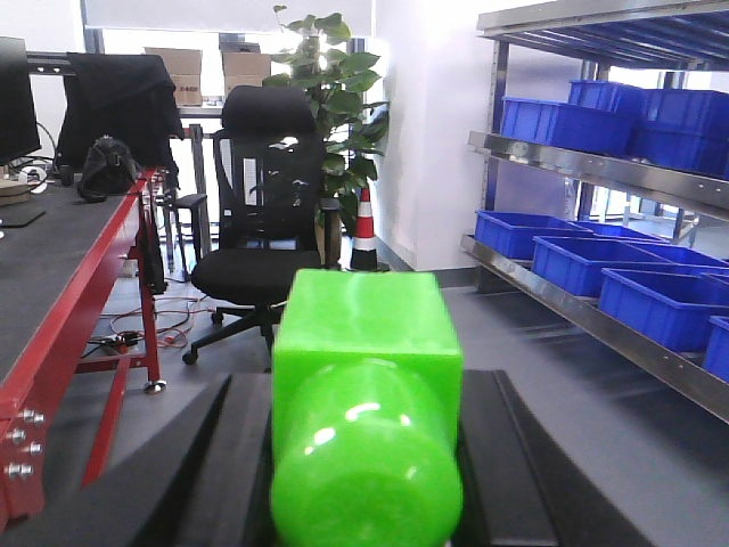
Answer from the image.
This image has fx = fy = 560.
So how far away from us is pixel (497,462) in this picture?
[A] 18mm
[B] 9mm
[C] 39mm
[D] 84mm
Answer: D
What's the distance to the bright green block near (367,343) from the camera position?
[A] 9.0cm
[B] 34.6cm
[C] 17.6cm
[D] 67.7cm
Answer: A
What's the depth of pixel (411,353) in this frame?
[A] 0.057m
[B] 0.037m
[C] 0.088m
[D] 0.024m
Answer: C
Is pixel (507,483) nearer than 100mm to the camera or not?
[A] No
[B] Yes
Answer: B
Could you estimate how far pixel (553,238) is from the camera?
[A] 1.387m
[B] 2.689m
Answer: B
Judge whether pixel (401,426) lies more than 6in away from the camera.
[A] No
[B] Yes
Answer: A
